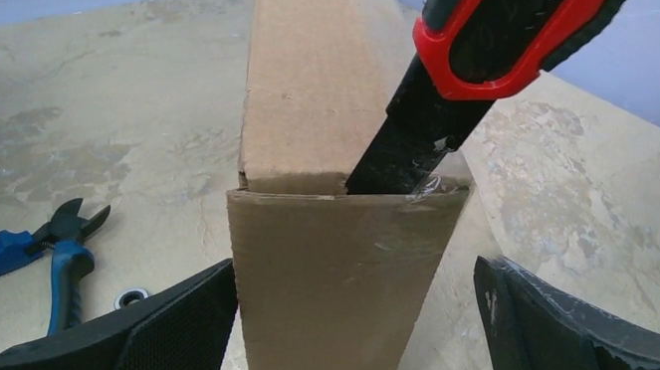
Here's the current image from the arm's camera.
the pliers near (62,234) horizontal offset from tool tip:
20 cm left
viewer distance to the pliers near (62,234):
27 cm
